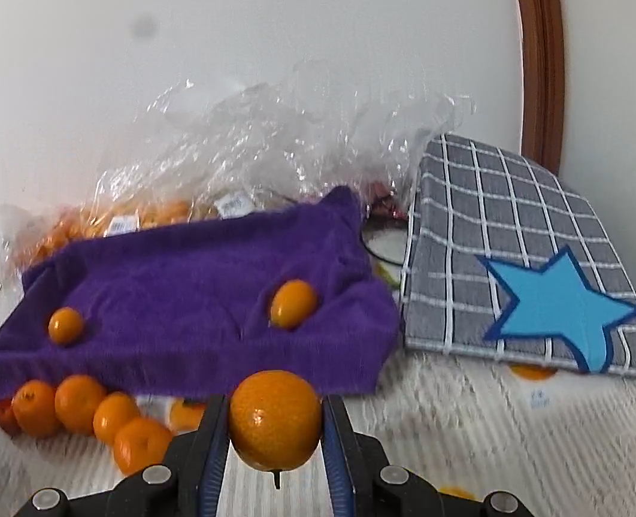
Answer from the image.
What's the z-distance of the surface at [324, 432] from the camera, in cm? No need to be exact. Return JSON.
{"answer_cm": 10}
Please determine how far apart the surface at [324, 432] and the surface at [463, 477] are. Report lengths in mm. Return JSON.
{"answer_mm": 129}
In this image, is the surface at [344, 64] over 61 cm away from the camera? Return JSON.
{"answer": false}
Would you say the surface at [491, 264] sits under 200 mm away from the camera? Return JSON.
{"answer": false}
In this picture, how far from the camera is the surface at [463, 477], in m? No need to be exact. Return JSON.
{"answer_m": 0.17}
